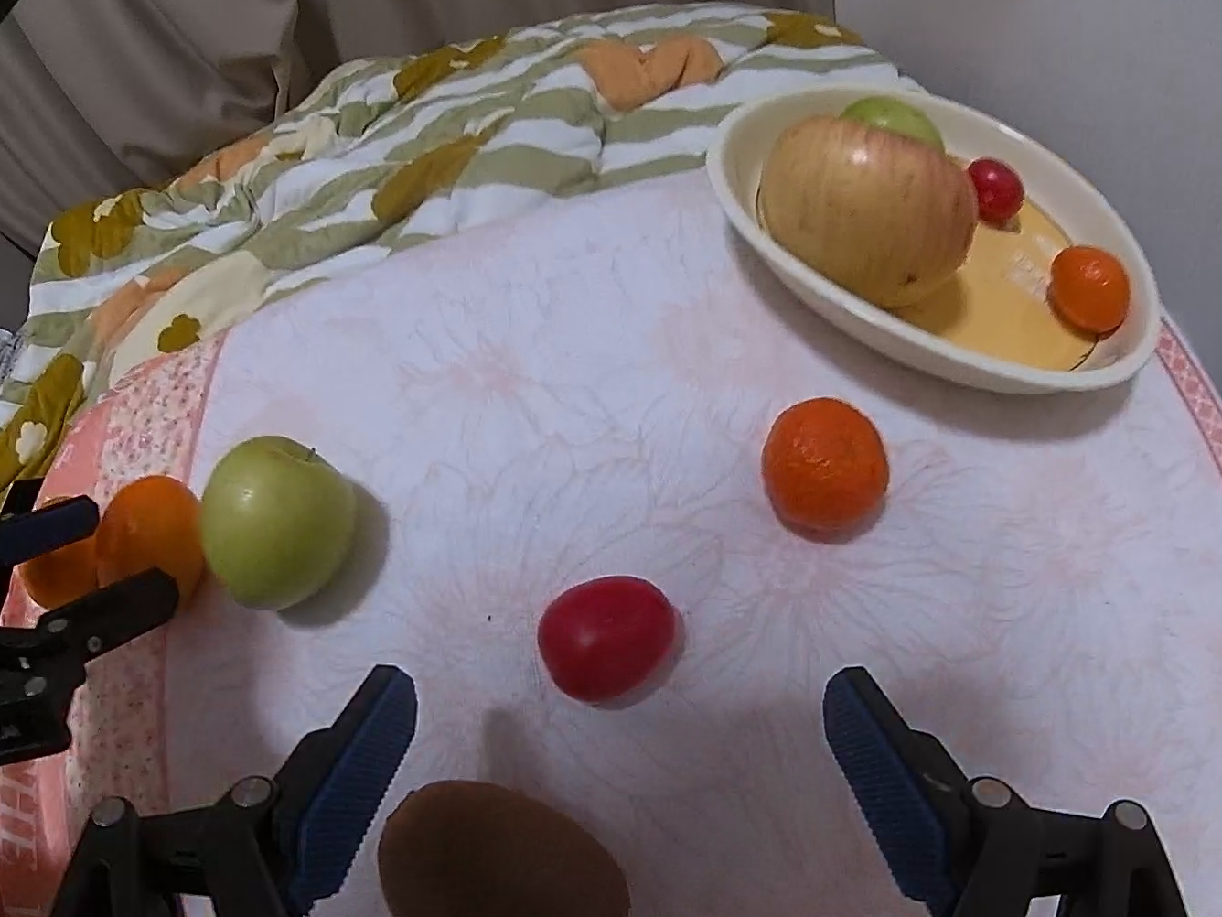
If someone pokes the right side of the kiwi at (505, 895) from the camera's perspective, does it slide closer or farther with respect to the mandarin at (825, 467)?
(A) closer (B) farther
B
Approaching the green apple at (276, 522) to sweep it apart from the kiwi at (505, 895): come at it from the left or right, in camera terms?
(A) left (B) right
B
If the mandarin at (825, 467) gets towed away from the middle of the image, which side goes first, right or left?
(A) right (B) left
A
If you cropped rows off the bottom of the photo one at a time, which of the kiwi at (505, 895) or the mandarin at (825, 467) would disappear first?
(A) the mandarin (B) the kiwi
B
